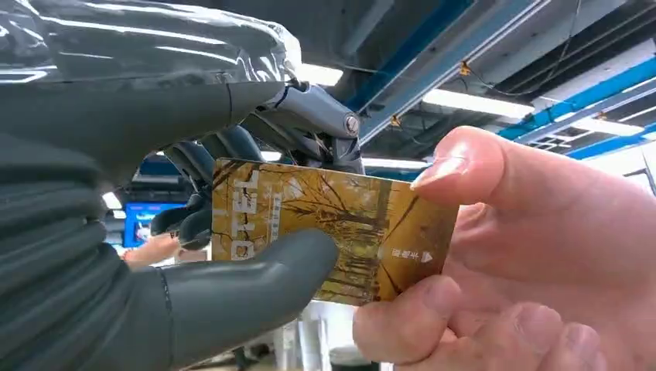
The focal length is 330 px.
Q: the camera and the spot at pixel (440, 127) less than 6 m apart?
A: yes
